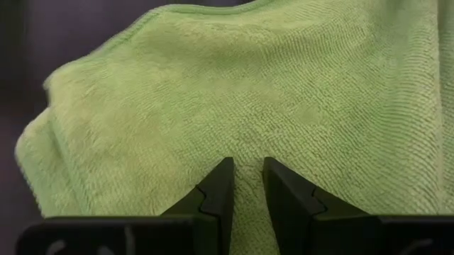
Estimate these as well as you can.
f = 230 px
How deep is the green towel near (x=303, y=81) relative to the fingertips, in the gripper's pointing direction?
4.4 centimetres
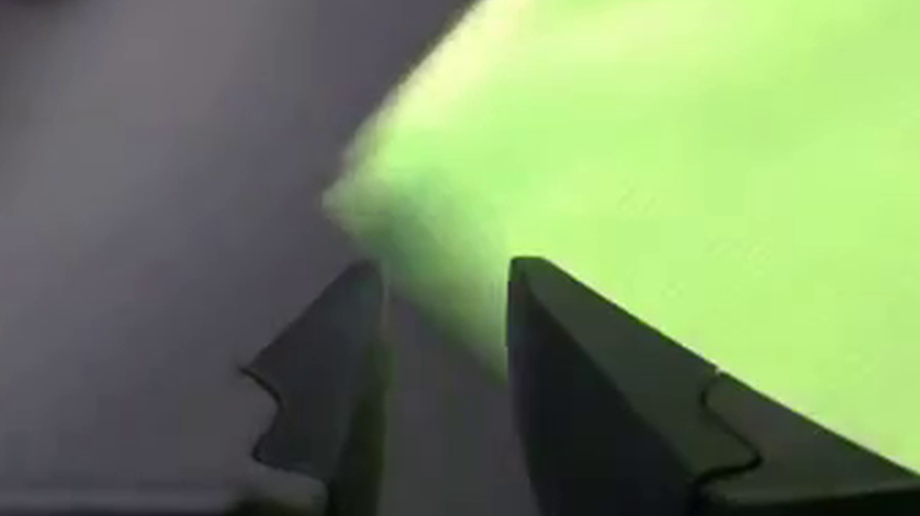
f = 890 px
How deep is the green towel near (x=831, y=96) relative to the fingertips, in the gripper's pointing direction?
7.0 centimetres
